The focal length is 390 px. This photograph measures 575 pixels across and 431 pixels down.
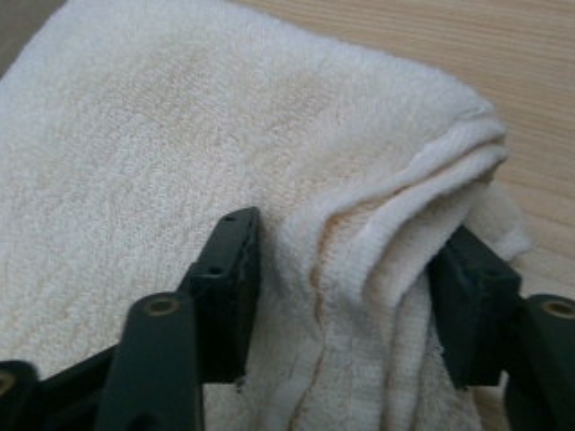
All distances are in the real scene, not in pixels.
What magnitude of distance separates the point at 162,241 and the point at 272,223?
25 millimetres

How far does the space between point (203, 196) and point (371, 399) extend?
0.06 metres

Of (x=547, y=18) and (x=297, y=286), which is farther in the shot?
(x=547, y=18)

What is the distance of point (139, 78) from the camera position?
10.2 centimetres

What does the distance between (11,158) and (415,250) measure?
93 mm

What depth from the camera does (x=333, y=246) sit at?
0.258 ft

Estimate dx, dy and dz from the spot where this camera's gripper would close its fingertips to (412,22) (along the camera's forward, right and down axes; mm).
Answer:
(45, 38, -85)

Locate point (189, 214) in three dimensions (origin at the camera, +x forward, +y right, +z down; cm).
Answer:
(8.9, -2.2, 0.0)

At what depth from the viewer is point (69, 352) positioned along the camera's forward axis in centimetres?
8.6

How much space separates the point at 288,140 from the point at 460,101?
3.7 centimetres

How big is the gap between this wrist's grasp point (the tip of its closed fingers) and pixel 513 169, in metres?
0.06

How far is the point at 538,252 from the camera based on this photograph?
107mm

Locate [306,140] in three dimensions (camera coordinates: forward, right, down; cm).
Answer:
(8.6, 0.4, -1.6)

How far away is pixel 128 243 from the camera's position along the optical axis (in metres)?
0.09

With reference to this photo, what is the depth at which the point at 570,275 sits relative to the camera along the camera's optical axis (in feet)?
0.34

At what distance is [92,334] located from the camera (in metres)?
0.09

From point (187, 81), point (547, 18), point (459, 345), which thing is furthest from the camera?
point (547, 18)

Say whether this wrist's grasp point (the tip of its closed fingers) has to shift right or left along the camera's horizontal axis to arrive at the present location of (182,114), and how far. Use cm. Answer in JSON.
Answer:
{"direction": "left", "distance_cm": 3.7}

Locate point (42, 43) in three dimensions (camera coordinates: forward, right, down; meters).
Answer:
(0.104, -0.064, -0.045)

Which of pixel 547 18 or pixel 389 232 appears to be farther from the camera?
pixel 547 18

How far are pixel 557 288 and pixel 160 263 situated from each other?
10.2 cm

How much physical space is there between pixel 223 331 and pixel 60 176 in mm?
53

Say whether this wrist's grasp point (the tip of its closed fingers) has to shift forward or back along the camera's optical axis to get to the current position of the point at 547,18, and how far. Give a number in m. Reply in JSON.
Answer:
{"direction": "forward", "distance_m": 0.027}

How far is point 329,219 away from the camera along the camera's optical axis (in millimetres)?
80

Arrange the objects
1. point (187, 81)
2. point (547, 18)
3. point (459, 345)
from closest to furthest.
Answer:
point (459, 345), point (187, 81), point (547, 18)

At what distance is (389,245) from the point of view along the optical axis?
0.08 metres
